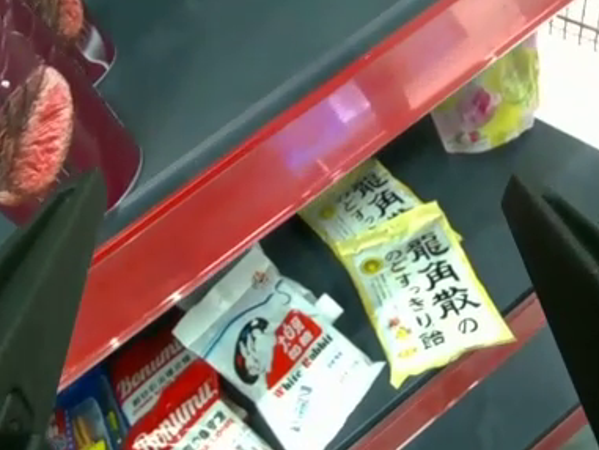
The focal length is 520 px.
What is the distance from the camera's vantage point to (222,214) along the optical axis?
23.0 cm

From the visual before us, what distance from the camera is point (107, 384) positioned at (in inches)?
25.41

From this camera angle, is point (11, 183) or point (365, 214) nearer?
point (11, 183)

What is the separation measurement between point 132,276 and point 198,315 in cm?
40.0

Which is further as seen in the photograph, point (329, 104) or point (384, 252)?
point (384, 252)

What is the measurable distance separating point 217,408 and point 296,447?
0.299ft

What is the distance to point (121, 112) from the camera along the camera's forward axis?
0.266 meters

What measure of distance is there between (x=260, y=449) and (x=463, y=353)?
232mm

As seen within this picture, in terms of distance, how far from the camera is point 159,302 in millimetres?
228

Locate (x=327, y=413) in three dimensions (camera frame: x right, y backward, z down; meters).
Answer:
(0.029, -0.551, 0.197)

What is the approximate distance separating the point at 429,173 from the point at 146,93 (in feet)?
1.658

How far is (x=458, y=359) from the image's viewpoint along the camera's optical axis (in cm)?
55.7

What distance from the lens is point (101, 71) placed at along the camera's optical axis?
0.296m

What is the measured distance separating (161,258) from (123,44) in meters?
0.164

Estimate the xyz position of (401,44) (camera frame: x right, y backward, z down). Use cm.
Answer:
(4.7, -24.0, -8.2)

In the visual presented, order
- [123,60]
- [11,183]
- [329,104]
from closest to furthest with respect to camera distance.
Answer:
[11,183], [329,104], [123,60]

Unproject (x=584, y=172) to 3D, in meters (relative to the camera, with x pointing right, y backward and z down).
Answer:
(0.342, -0.645, -0.064)

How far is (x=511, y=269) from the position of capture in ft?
1.981

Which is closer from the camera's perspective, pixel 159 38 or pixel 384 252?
pixel 159 38

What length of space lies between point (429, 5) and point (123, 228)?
171mm

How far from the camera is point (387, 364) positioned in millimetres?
568

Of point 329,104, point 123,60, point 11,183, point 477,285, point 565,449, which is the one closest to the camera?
point 11,183

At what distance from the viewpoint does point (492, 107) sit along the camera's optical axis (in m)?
0.663
